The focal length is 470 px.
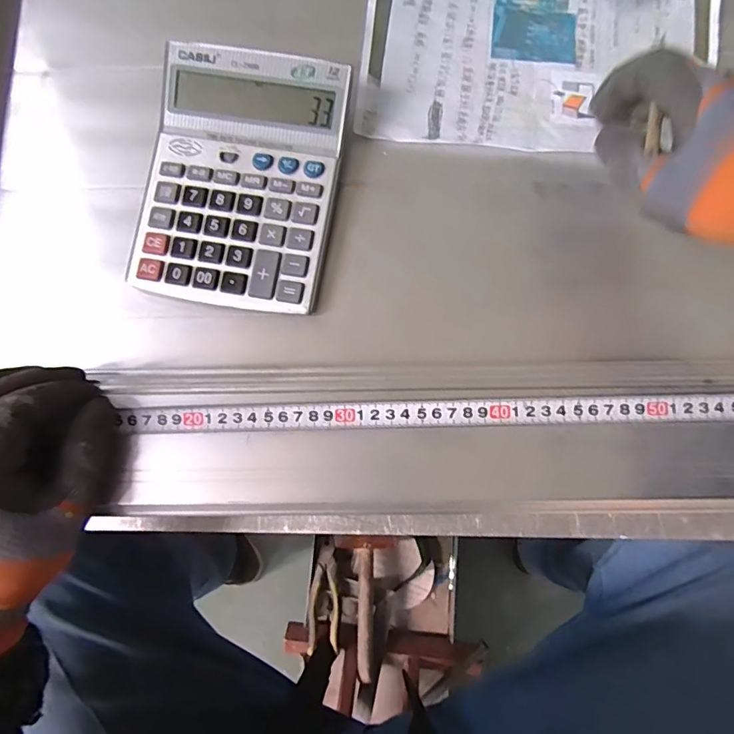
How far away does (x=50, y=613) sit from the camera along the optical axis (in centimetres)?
37.7

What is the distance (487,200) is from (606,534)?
0.28 m

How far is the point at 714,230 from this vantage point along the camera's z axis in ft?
0.82

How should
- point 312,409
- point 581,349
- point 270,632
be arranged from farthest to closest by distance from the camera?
point 270,632, point 581,349, point 312,409

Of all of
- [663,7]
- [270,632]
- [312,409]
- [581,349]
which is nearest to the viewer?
[312,409]

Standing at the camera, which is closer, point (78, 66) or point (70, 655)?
point (70, 655)

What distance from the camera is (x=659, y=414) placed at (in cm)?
29.8

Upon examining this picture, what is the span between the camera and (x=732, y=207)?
241 mm

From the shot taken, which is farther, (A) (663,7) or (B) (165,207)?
(A) (663,7)

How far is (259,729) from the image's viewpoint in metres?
0.39

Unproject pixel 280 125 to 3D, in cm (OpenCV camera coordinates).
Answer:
(-6.7, -18.8, 36.5)

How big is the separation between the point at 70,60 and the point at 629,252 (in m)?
0.52

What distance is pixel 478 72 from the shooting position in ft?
1.30

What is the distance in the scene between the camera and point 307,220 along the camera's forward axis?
0.36 meters

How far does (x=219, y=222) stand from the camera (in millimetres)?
358

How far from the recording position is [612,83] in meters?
0.29

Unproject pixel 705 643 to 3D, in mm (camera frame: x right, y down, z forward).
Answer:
(276, 225, 381)

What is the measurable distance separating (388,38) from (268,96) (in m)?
0.13

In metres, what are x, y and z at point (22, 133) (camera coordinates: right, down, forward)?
(-0.301, -0.204, 0.409)

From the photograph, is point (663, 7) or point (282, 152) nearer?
point (282, 152)

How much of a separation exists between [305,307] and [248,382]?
73 mm

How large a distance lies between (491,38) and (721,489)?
394 millimetres

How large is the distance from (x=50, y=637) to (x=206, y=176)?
0.39m
